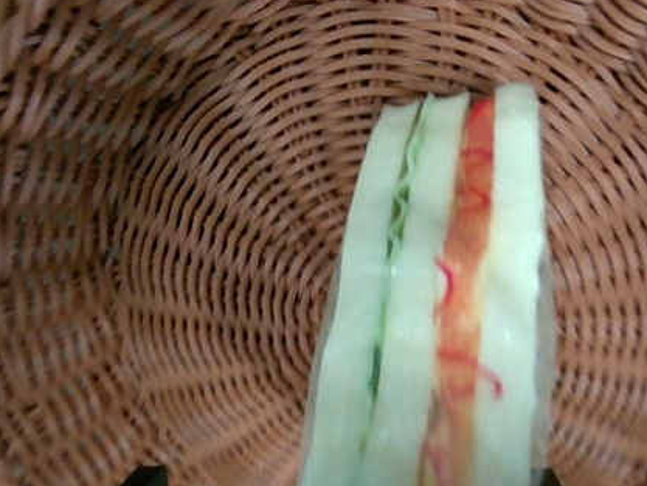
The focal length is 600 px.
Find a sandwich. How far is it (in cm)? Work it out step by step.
Location: (430, 402)
Endpoints: (320, 359), (547, 382)
Apparent size = sqrt((547 - 320)^2 + (382 - 359)^2) = 228 px
Actual size ≈ 5.7 cm
Distance from the camera = focal length * actual size / apparent size = 600 * 5.7 / 228 = 15.0 cm
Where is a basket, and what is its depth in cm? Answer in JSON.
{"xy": [129, 216], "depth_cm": 22.3}
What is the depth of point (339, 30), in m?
0.195
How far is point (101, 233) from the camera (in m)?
0.225
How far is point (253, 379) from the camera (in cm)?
22.8
